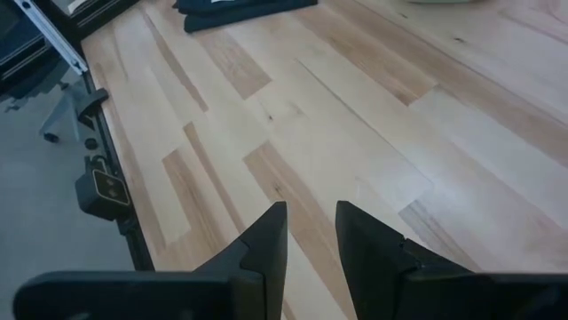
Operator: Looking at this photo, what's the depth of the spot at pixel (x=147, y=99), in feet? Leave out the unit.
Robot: 1.4
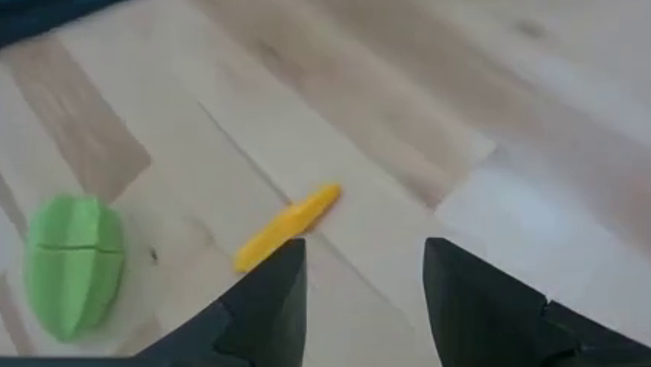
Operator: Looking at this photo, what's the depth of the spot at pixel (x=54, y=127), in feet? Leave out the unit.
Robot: 1.1
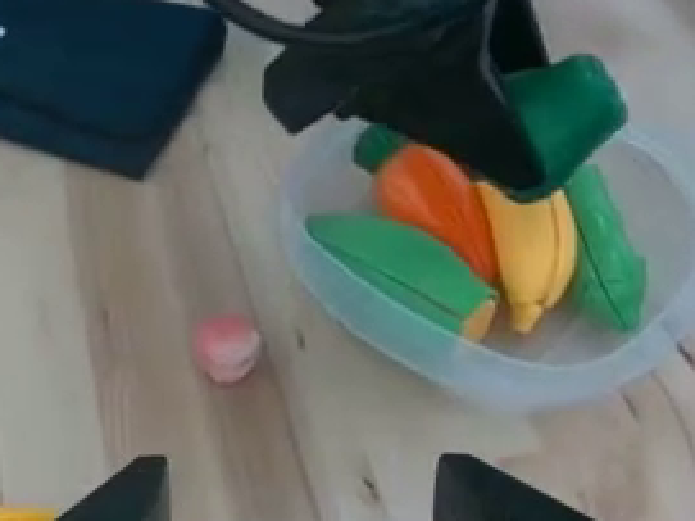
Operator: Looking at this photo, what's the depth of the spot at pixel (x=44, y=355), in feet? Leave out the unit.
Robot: 1.2
